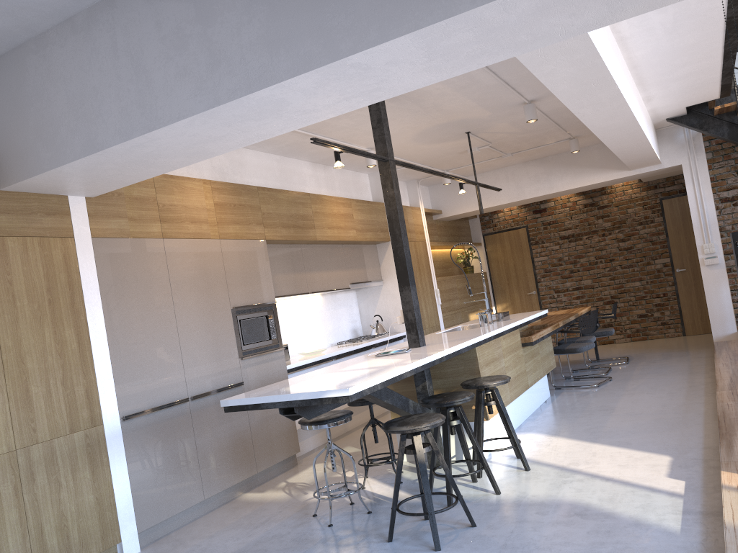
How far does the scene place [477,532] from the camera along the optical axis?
11.1 feet

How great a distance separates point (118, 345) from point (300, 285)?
8.10 feet

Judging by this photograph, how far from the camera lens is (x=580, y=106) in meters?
4.52

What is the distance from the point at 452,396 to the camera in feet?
13.2

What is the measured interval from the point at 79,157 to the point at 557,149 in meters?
6.57

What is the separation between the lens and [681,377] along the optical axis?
21.6ft

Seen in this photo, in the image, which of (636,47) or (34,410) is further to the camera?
(636,47)

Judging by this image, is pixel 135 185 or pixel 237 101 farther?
pixel 135 185

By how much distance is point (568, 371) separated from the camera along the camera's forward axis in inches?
322

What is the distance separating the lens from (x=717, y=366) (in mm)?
6320

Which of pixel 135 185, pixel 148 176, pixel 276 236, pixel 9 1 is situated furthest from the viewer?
pixel 276 236

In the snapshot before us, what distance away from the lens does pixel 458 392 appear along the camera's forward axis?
4.12 meters

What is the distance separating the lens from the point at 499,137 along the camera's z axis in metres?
7.09

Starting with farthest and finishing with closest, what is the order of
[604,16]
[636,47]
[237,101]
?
1. [636,47]
2. [237,101]
3. [604,16]

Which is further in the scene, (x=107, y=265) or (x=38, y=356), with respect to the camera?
(x=107, y=265)

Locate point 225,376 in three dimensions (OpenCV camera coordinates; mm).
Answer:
(-1101, 695, 4896)

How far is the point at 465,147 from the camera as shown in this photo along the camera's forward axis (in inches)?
289

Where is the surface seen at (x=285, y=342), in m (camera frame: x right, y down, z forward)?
(-0.87, 0.58, 6.63)

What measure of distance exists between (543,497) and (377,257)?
14.9ft

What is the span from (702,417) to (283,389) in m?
3.40

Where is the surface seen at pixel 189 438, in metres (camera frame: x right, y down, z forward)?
(-1.26, 1.07, 4.49)

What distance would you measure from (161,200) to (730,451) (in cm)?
402

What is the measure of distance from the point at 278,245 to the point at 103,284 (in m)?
2.25
